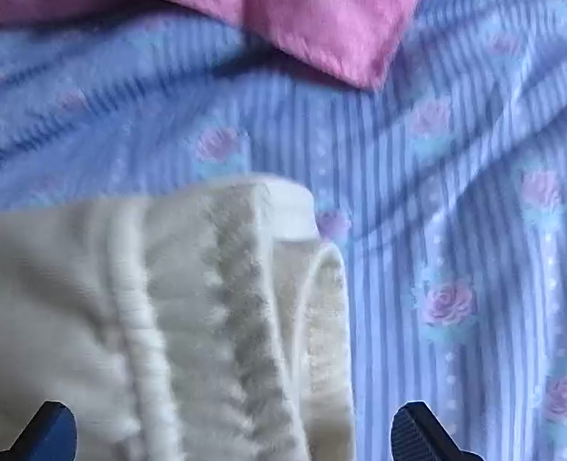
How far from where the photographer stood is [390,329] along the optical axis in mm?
169

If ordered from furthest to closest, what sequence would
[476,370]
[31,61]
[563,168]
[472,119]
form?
[31,61] → [472,119] → [563,168] → [476,370]

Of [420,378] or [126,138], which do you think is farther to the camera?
[126,138]

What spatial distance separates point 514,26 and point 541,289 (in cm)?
14.9

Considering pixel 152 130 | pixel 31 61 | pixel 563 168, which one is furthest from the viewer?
pixel 31 61

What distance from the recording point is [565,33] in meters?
0.206

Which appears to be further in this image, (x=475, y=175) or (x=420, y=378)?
(x=475, y=175)

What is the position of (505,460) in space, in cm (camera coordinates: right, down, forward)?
(8.6, 8.2, 13.6)

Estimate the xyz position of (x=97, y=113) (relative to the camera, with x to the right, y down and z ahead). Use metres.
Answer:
(-0.111, -0.074, 0.251)

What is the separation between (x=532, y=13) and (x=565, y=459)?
23.0cm

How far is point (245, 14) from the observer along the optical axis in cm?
22.8

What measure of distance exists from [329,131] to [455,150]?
6.0cm

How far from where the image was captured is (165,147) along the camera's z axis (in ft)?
0.721

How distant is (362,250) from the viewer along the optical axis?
0.186 metres

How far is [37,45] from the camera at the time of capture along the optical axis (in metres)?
0.289

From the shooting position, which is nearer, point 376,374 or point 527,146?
point 376,374

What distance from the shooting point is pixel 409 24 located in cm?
22.3

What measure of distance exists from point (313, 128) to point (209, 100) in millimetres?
58

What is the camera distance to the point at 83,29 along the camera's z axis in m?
0.284

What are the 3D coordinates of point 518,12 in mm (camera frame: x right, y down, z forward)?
(139, -129, 214)

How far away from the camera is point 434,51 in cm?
21.0

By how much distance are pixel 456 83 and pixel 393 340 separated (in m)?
0.128

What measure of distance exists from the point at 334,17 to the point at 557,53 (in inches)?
4.98
